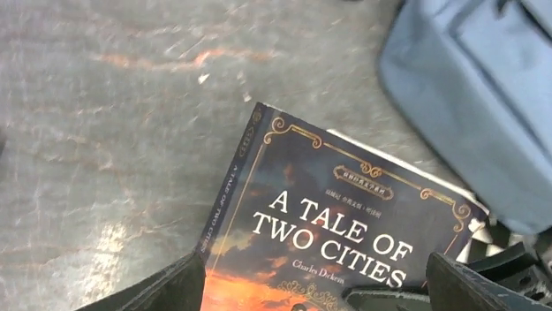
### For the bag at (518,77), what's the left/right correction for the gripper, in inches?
That's 8.9in to the right.

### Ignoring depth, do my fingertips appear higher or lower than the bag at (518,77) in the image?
In the image, the fingertips appear lower than the bag at (518,77).

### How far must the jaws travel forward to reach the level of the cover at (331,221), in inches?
I'd say 2.8in.

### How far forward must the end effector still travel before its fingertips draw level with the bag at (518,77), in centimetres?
30.3cm from the fingertips.

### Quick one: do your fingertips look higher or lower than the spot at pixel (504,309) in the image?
In the image, the fingertips appear higher than the spot at pixel (504,309).

